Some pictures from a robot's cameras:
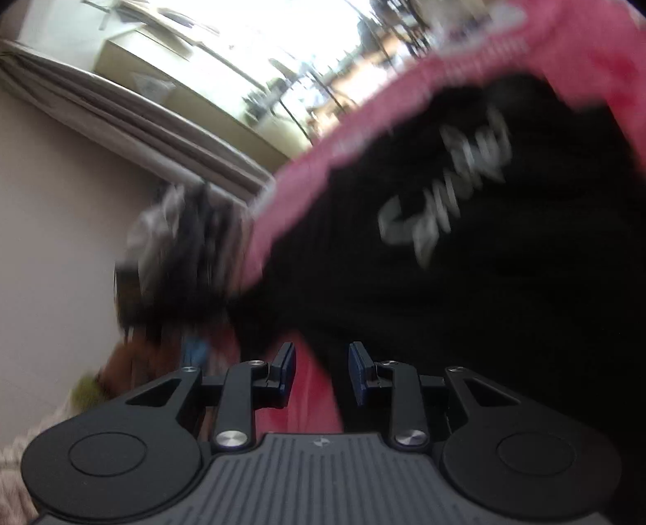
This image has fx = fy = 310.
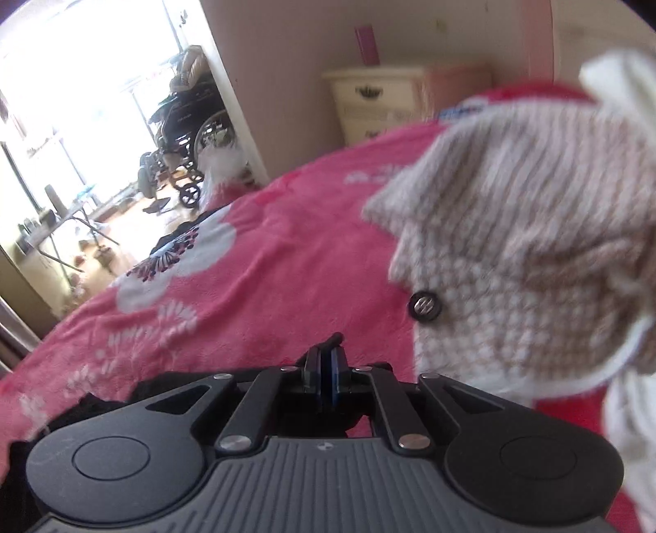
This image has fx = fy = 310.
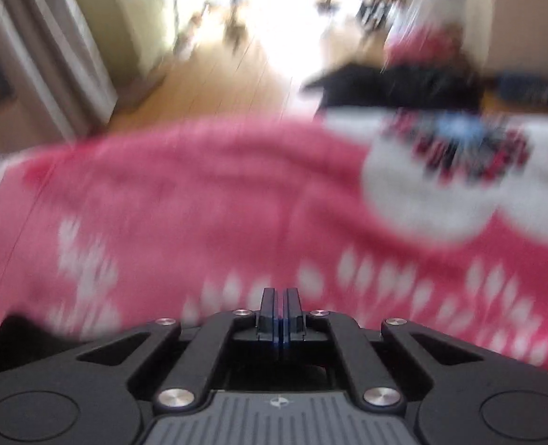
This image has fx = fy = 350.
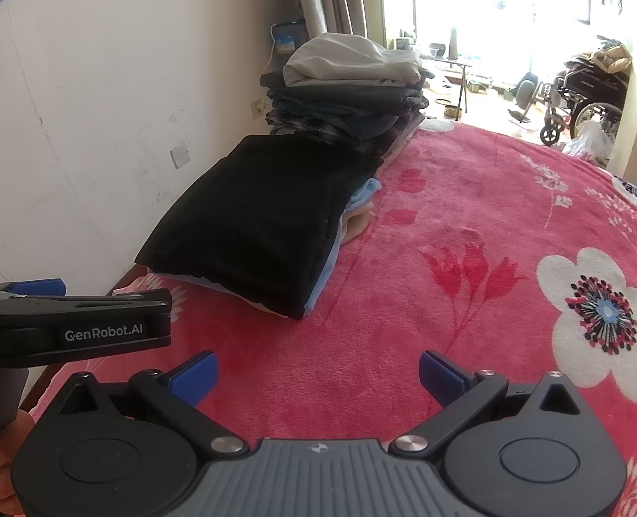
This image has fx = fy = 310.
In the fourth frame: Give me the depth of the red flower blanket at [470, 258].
About 35.7 cm.
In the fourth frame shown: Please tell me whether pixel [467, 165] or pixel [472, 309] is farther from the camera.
Probably pixel [467, 165].
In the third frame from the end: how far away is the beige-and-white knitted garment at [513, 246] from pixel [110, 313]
Roughly 44.4 cm in a straight line.
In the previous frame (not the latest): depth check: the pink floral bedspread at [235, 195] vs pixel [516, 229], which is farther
The pink floral bedspread at [235, 195], it's more distant.
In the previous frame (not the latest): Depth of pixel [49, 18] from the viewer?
I'd estimate 96.4 cm.
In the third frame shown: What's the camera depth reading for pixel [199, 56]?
Pixel [199, 56] sits about 160.1 cm away.
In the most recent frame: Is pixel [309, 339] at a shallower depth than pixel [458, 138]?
Yep
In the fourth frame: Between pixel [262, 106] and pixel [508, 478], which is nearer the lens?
Pixel [508, 478], by the look of it.
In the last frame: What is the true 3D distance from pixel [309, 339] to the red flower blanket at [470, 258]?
It comes to 21.7 cm.
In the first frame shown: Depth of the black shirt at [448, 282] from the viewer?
The camera is 20.9 cm from the black shirt at [448, 282].
